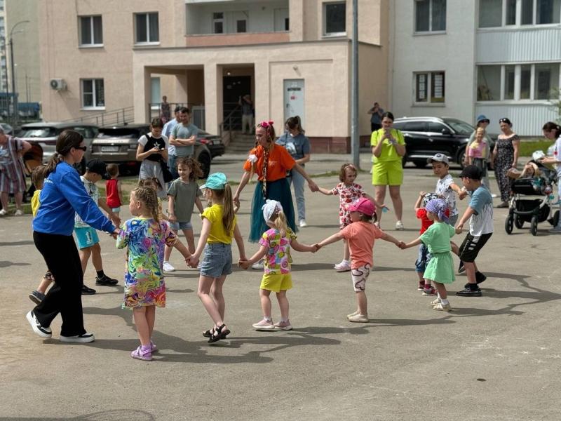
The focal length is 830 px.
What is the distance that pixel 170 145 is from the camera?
546 inches

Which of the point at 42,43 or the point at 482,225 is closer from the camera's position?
the point at 482,225

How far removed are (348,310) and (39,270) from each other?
14.0ft

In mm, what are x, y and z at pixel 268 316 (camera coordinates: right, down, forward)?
(-112, 969, 7598)

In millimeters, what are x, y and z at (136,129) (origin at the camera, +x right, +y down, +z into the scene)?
(-4276, -2403, 24719)

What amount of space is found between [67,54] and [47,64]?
52.2 inches

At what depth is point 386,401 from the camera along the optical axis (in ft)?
18.6

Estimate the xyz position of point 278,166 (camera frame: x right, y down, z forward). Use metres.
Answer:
(-0.03, -0.54, 10.19)

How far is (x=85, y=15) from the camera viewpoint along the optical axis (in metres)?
43.3

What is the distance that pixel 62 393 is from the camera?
5855 mm

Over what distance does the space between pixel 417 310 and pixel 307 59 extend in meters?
27.3

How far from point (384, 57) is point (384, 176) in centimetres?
2530

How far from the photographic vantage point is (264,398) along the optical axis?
5.75 metres

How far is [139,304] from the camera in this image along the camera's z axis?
6.66m

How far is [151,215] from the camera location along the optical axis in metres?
6.77

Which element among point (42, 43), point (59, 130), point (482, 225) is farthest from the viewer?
point (42, 43)

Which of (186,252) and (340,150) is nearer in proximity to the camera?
(186,252)

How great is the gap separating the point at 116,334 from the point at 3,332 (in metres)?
1.03

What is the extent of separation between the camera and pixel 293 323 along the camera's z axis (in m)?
7.88

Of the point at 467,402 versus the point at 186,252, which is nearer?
the point at 467,402

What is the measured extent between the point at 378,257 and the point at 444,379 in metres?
5.20

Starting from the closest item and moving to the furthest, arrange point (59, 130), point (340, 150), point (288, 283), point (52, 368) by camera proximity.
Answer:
point (52, 368) < point (288, 283) < point (59, 130) < point (340, 150)

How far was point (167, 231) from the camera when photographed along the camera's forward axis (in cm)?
686
